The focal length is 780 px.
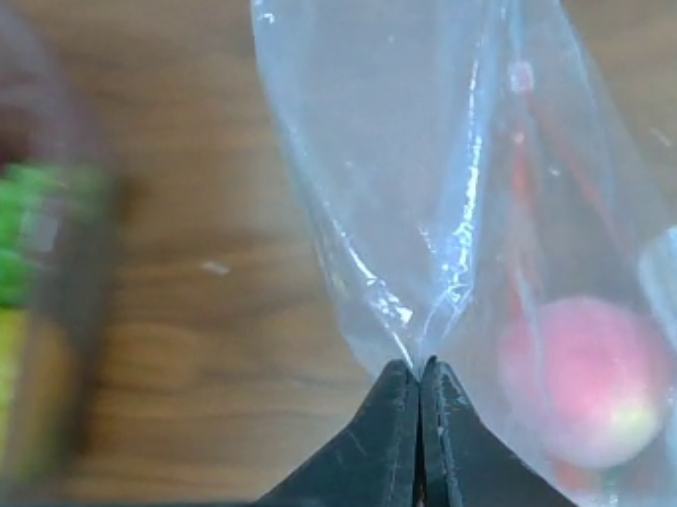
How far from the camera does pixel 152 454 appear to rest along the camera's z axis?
0.514m

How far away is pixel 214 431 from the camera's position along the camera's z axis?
0.497 metres

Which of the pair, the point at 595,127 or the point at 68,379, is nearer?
the point at 595,127

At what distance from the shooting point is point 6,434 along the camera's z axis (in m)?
0.468

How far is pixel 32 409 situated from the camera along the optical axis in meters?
0.478

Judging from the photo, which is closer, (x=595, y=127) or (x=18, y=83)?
(x=595, y=127)

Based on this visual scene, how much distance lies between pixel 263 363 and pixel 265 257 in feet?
0.215

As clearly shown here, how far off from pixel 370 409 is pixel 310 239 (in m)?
0.364

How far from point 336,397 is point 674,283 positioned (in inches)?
8.05

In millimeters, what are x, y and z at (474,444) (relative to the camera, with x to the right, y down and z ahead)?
(17, 25, 97)

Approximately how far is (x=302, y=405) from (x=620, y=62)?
26.9 cm

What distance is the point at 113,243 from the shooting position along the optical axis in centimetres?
52.2

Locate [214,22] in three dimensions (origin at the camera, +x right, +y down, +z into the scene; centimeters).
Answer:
(-7.8, -14.6, 51.1)

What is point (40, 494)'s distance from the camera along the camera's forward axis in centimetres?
52.8

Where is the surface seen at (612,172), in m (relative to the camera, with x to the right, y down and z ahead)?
(0.142, -0.042, 0.391)

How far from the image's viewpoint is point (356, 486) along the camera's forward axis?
85 millimetres

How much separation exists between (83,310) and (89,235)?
5.0 cm

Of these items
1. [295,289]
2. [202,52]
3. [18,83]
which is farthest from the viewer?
[18,83]

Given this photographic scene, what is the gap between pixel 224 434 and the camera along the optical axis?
49.4 cm

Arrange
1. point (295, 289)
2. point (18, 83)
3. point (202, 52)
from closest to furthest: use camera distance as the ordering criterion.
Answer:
point (295, 289), point (202, 52), point (18, 83)

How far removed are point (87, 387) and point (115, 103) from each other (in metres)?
0.189

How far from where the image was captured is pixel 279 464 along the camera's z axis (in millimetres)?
478

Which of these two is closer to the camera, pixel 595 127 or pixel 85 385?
pixel 595 127
